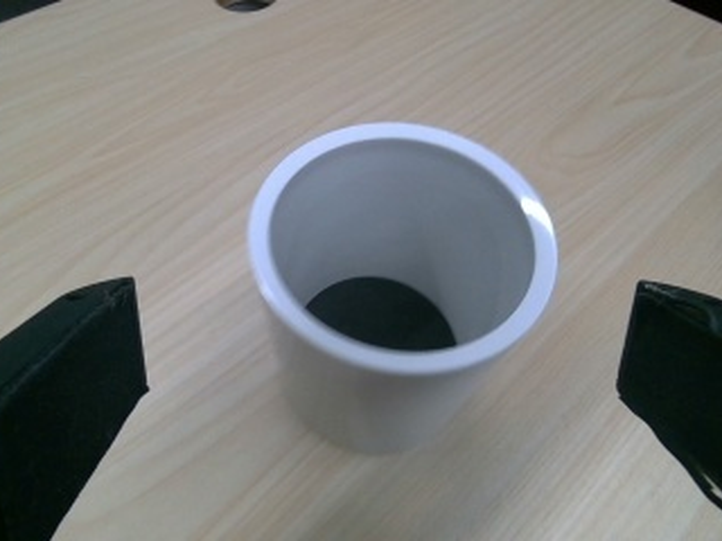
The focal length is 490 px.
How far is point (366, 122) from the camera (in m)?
0.30
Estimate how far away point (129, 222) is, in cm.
25.8
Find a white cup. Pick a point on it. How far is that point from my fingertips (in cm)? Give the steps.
Where the fingertips would meet: at (378, 303), depth ≈ 11.4 cm
White cup: at (393, 204), depth ≈ 17.7 cm
Forward = object depth - fingertip depth = 17.7 - 11.4 = 6.3 cm
Right of the fingertips ≈ 1.1 cm
Down from the fingertips ≈ -3.2 cm
Total distance = √(forward² + right² + down²) = √(6.3² + 1.1² + (-3.2)²) = 7.2 cm
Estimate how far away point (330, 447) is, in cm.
19.6
